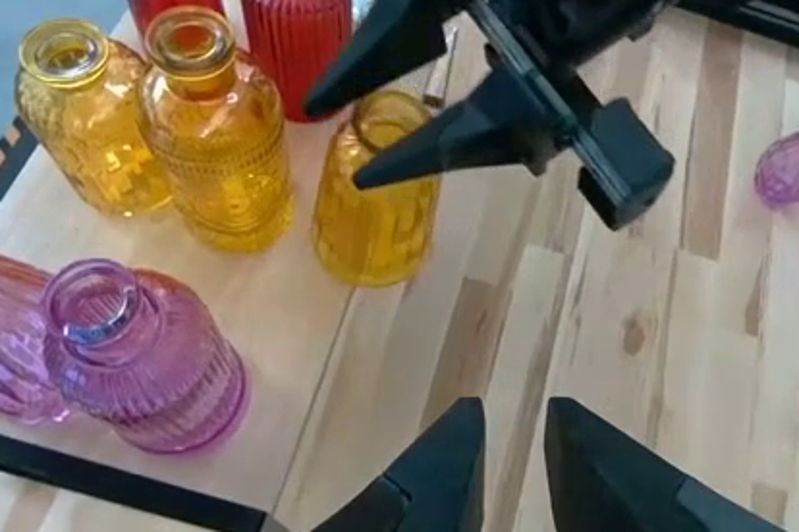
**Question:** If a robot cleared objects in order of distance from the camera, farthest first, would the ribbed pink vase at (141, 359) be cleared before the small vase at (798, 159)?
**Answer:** No.

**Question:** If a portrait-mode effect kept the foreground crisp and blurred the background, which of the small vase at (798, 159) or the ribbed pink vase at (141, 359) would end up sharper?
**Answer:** The ribbed pink vase.

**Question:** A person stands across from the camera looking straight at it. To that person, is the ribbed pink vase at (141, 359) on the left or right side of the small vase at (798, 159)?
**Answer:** Right.

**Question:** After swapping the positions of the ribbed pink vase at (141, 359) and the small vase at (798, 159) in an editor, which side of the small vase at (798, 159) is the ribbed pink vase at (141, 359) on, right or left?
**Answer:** Right.

